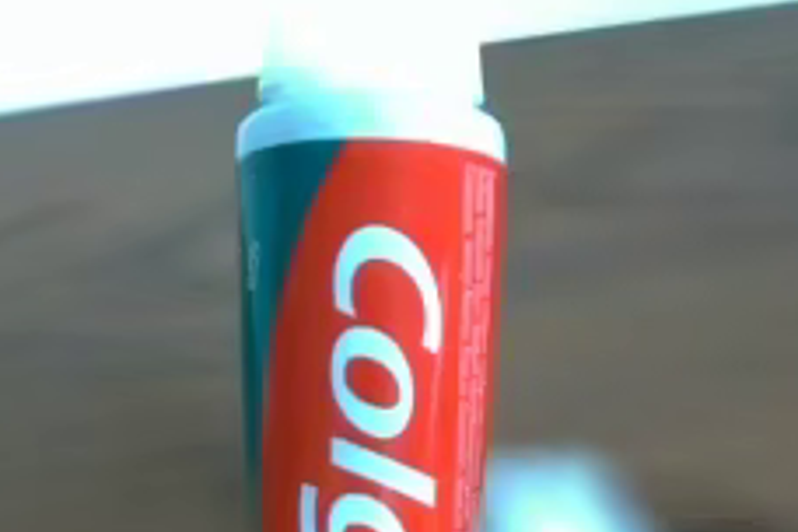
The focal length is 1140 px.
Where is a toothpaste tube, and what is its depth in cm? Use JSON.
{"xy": [369, 134], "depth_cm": 8.1}
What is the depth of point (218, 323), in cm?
46.1
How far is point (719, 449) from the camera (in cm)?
45.1
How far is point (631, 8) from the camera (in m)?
0.58
